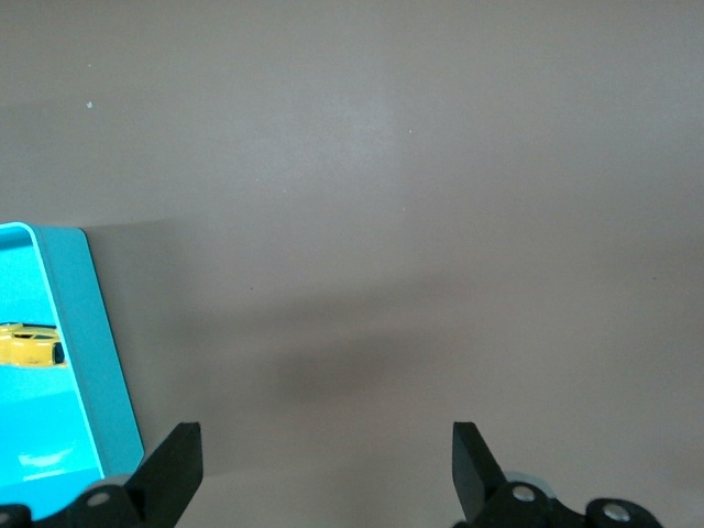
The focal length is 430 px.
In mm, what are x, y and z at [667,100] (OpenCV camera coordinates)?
(381, -206, 516)

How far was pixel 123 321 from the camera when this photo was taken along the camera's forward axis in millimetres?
516

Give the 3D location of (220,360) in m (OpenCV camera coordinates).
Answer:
(-0.168, 0.114, 0.531)

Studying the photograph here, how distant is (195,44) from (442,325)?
17.27 inches

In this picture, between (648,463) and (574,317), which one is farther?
(648,463)

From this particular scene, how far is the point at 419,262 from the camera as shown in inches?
20.78

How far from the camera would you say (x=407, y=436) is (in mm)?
564

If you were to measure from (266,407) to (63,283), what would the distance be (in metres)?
0.271

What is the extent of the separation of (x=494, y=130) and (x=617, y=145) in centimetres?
15.8

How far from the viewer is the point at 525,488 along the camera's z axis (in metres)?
0.105

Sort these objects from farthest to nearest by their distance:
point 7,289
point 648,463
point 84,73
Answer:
1. point 648,463
2. point 7,289
3. point 84,73

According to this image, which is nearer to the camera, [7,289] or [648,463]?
[7,289]

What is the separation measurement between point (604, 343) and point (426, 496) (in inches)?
12.47

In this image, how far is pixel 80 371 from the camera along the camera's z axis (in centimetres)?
43.5

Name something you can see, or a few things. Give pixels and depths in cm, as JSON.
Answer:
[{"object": "bin", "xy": [101, 350], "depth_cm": 48.4}]

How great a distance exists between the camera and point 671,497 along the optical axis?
1.995ft

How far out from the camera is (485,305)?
542 millimetres

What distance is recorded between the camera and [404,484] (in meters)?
0.576
